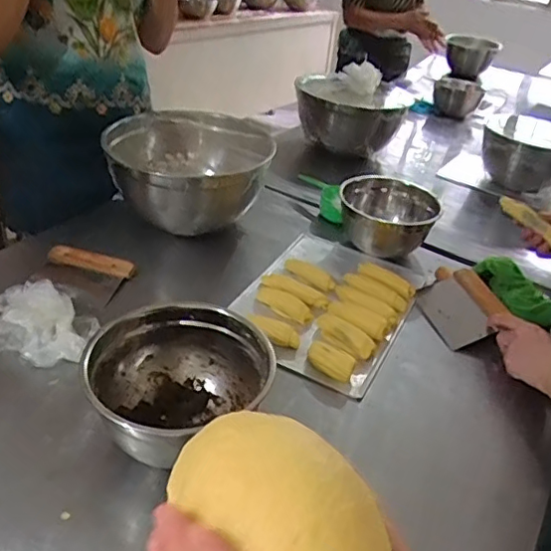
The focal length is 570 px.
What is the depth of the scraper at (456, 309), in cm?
93.8
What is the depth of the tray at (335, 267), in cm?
92.8
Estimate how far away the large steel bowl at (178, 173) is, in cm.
105.2
